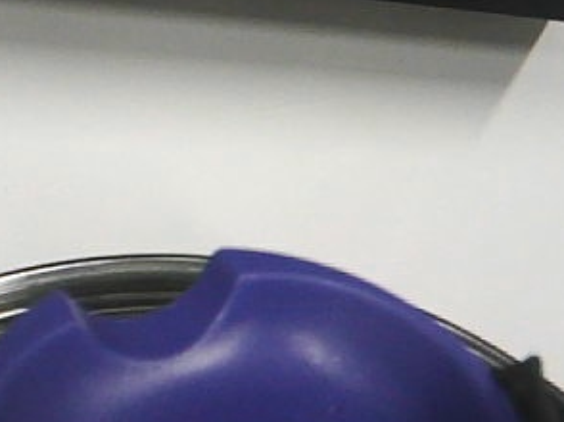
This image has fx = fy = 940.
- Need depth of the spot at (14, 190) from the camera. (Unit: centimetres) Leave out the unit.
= 40
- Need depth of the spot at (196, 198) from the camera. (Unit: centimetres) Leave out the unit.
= 43
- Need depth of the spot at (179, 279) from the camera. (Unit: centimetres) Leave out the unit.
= 22
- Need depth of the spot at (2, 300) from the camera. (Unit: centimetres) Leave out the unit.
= 19
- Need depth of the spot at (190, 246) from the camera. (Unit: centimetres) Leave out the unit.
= 44
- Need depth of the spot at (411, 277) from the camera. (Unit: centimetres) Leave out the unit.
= 50
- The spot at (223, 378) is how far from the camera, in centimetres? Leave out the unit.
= 10
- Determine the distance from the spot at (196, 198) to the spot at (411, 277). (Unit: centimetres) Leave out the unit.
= 13
